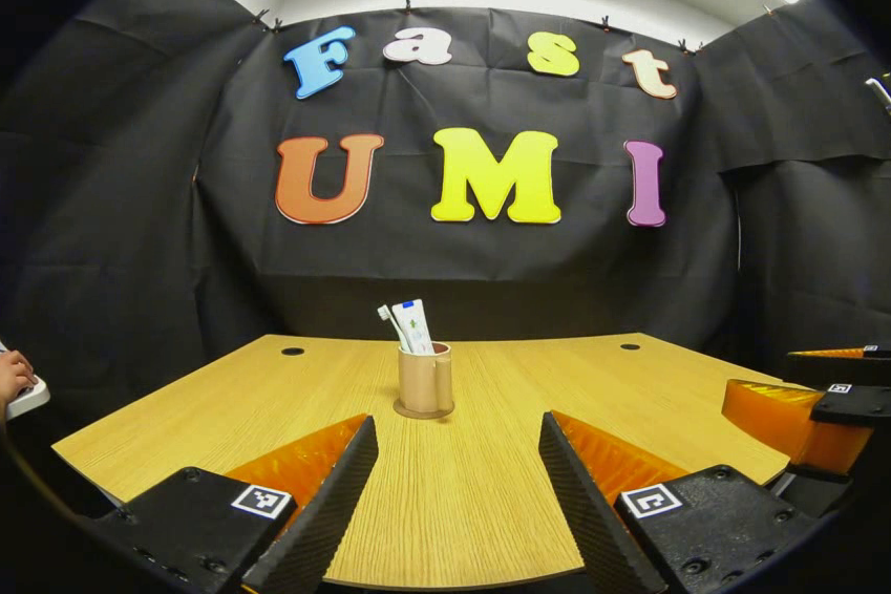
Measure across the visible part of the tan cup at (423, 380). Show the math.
Actual size: about 7.2 cm
Edges: (398, 382), (450, 379)
Apparent size = sqrt((450 - 398)^2 + (382 - 379)^2) = 52 px
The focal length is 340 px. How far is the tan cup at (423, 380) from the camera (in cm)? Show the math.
Depth = focal length * actual size / apparent size = 340 * 7.2 / 52 = 47.1 cm
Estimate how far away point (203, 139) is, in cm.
66.7
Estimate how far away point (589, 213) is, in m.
0.860
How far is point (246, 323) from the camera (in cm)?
75.9
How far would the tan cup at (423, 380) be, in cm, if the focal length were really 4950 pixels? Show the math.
Depth = focal length * actual size / apparent size = 4950 * 7.2 / 52 = 685.4 cm
